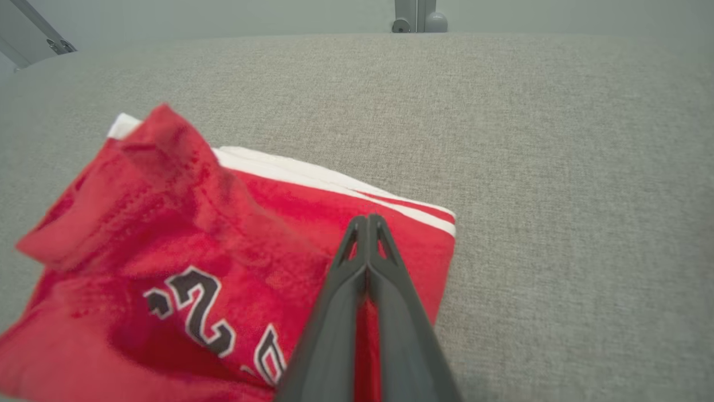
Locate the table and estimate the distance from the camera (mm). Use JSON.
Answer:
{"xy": [563, 168], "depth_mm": 152}

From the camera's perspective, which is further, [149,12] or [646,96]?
[149,12]

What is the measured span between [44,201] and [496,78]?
34.1 centimetres

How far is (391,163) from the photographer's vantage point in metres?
0.168

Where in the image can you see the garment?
(163, 236)

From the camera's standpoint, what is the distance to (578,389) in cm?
10.5

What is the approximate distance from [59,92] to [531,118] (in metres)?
0.448

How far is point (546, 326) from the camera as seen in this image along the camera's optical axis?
0.116 metres

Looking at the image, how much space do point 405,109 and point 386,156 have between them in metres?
0.043

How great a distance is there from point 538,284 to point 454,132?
9.6 cm

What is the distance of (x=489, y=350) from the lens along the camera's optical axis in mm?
115

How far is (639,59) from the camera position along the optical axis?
0.192 m

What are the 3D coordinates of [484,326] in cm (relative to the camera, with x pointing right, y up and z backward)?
(5.4, -5.3, -11.9)

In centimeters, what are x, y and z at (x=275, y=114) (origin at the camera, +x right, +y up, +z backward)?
(-6.0, 6.4, -20.6)

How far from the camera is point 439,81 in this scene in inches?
7.96

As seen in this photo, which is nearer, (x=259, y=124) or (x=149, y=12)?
(x=259, y=124)

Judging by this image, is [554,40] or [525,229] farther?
[554,40]

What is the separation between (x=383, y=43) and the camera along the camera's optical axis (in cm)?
23.9

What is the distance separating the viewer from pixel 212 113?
219 mm
